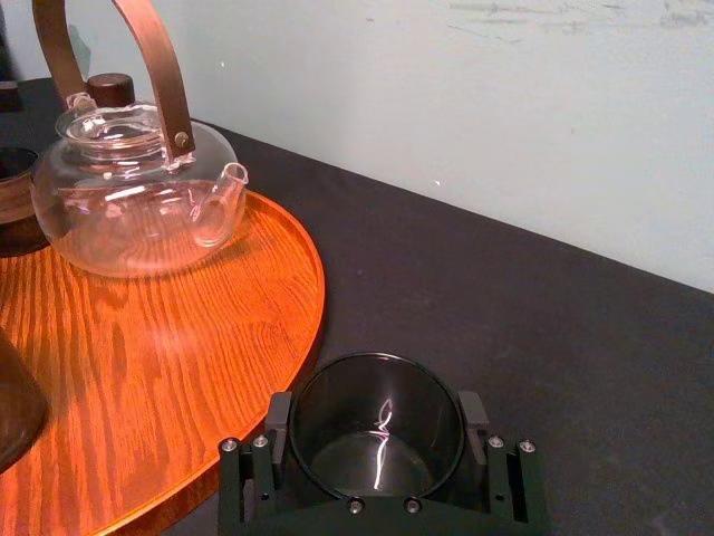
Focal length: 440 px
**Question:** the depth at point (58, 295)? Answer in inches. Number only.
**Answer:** 11.8

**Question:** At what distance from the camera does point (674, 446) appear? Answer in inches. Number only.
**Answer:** 8.9

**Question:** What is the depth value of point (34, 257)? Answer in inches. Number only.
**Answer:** 13.1

